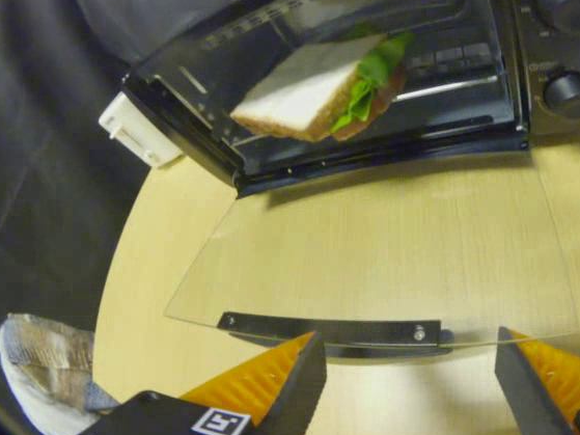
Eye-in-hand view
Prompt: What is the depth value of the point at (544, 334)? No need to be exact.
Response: 15 centimetres.

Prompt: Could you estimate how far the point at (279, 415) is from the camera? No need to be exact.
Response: 9 centimetres.

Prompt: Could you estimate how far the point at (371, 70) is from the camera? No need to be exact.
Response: 22 centimetres.

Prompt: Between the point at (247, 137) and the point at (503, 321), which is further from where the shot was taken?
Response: The point at (247, 137).

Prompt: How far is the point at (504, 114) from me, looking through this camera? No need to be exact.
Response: 20 centimetres.

